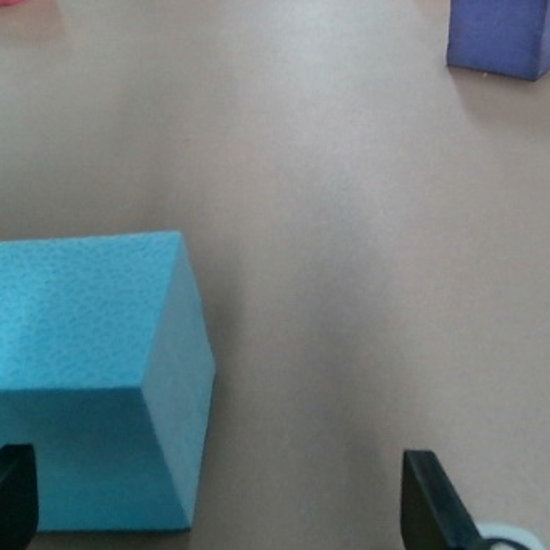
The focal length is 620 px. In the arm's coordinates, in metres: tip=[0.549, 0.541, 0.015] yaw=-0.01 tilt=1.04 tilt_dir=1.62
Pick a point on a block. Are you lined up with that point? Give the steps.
Block: at (71, 349)
Going straight down, the gripper lands at: (239, 515)
Gap right in the picture ≈ -0.033 m
Gap up in the picture ≈ 0.011 m
Picture right, in the arm's axes = (cos(yaw), sin(yaw)) = (cos(-0.01), sin(-0.01)) = (1.000, -0.010)
Picture up, in the arm's axes = (-sin(yaw), cos(yaw)) = (0.010, 1.000)
Move = gap right × picture right + gap up × picture up = -0.033 × (1.000, -0.010) + 0.011 × (0.010, 1.000) = (-0.033, 0.011) m
Goal = tip + move = (0.549, 0.541) + (-0.033, 0.011) = (0.516, 0.552) m
Length of the move = √((-0.033)² + 0.011²) = 0.035 m
Lined up (within 0.02 m)? 0.035 ≥ 0.02, so no
